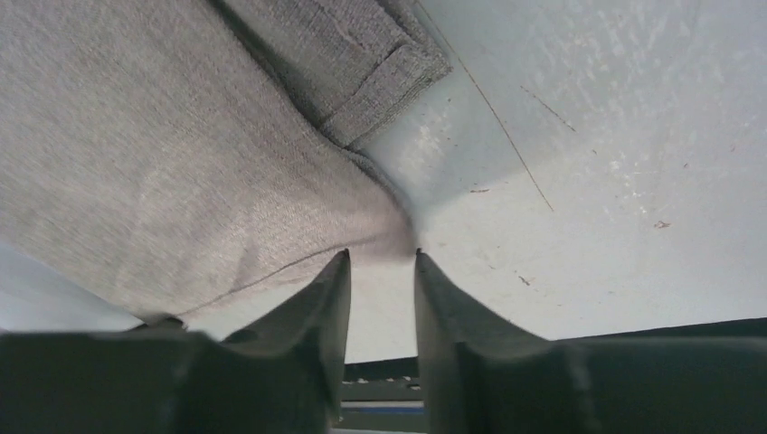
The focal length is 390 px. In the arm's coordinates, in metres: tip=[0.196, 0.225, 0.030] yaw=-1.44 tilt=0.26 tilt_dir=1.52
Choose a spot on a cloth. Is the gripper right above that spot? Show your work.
Cloth: at (179, 190)
Where the gripper would land: (395, 222)
Gap right in the picture ~ -0.101 m
Gap up in the picture ~ -0.003 m
Picture right, in the arm's axes = (cos(yaw), sin(yaw)) = (cos(-1.44), sin(-1.44)) = (0.130, -0.991)
Picture up, in the arm's axes = (-sin(yaw), cos(yaw)) = (0.991, 0.130)
Move = gap right * picture right + gap up * picture up = -0.101 * (0.130, -0.991) + (-0.003) * (0.991, 0.130) = (-0.016, 0.100) m
Goal = tip + move = (0.196, 0.225) + (-0.016, 0.100) = (0.180, 0.325) m
Distance to move = sqrt((-0.016)**2 + 0.100**2) = 0.101 m
Lined up (within 0.02 m)? 0.101 >= 0.02, so no
